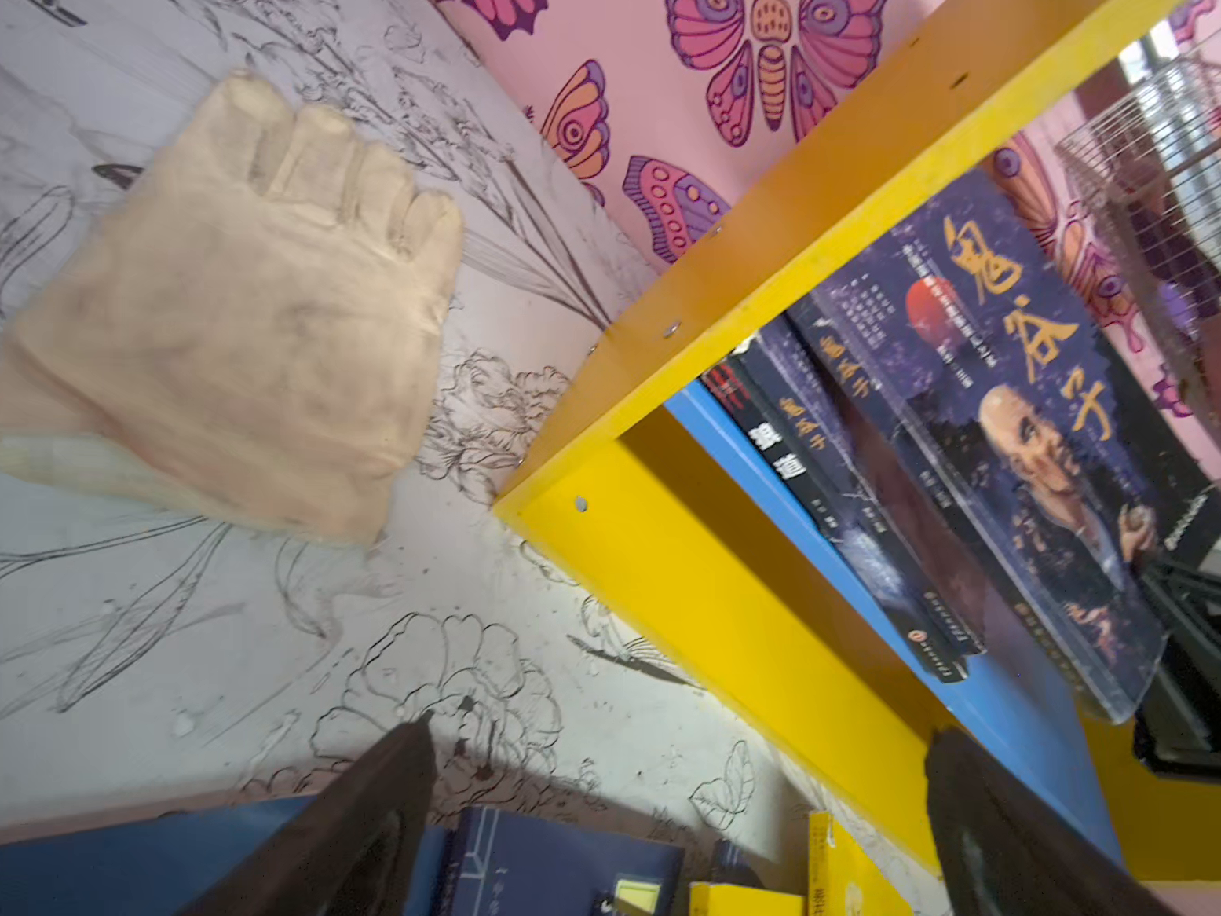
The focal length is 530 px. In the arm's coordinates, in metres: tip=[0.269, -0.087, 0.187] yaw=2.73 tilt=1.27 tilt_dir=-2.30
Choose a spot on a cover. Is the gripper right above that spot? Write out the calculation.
Cover: at (531, 870)
Where the gripper would land: (318, 836)
Offset right in the picture ≈ 0.069 m
Offset up in the picture ≈ -0.009 m
Picture right, in the arm's axes = (cos(yaw), sin(yaw)) = (cos(2.73), sin(2.73)) = (-0.916, 0.400)
Picture up, in the arm's axes = (-sin(yaw), cos(yaw)) = (-0.400, -0.916)
Move = offset right × picture right + offset up × picture up = 0.069 × (-0.916, 0.400) + (-0.009) × (-0.400, -0.916) = (-0.060, 0.036) m
Goal = tip + move = (0.269, -0.087) + (-0.060, 0.036) = (0.209, -0.051) m
Length of the move = √((-0.060)² + 0.036²) = 0.070 m
Lined up (within 0.02 m)? 0.070 ≥ 0.02, so no
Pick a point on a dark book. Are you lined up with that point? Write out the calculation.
Dark book: at (950, 331)
Where the gripper would land: (318, 836)
Offset right in the picture ≈ 0.120 m
Offset up in the picture ≈ 0.166 m
Picture right, in the arm's axes = (cos(yaw), sin(yaw)) = (cos(2.73), sin(2.73)) = (-0.916, 0.400)
Picture up, in the arm's axes = (-sin(yaw), cos(yaw)) = (-0.400, -0.916)
Move = offset right × picture right + offset up × picture up = 0.120 × (-0.916, 0.400) + 0.166 × (-0.400, -0.916) = (-0.176, -0.104) m
Goal = tip + move = (0.269, -0.087) + (-0.176, -0.104) = (0.093, -0.191) m
Length of the move = √((-0.176)² + (-0.104)²) = 0.204 m
Lined up (within 0.02 m)? 0.204 ≥ 0.02, so no
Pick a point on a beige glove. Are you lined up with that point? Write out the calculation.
Beige glove: at (212, 373)
Where the gripper would land: (318, 836)
Offset right in the picture ≈ -0.099 m
Offset up in the picture ≈ 0.144 m
Picture right, in the arm's axes = (cos(yaw), sin(yaw)) = (cos(2.73), sin(2.73)) = (-0.916, 0.400)
Picture up, in the arm's axes = (-sin(yaw), cos(yaw)) = (-0.400, -0.916)
Move = offset right × picture right + offset up × picture up = -0.099 × (-0.916, 0.400) + 0.144 × (-0.400, -0.916) = (0.033, -0.172) m
Goal = tip + move = (0.269, -0.087) + (0.033, -0.172) = (0.302, -0.259) m
Length of the move = √(0.033² + (-0.172)²) = 0.175 m
Lined up (within 0.02 m)? 0.175 ≥ 0.02, so no
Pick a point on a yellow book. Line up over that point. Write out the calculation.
Yellow book: at (856, 906)
Where the gripper would land: (318, 836)
Offset right in the picture ≈ 0.293 m
Offset up in the picture ≈ -0.022 m
Picture right, in the arm's axes = (cos(yaw), sin(yaw)) = (cos(2.73), sin(2.73)) = (-0.916, 0.400)
Picture up, in the arm's axes = (-sin(yaw), cos(yaw)) = (-0.400, -0.916)
Move = offset right × picture right + offset up × picture up = 0.293 × (-0.916, 0.400) + (-0.022) × (-0.400, -0.916) = (-0.260, 0.137) m
Goal = tip + move = (0.269, -0.087) + (-0.260, 0.137) = (0.009, 0.050) m
Length of the move = √((-0.260)² + 0.137²) = 0.294 m
Lined up already (within 0.02 m)? 0.294 ≥ 0.02, so no
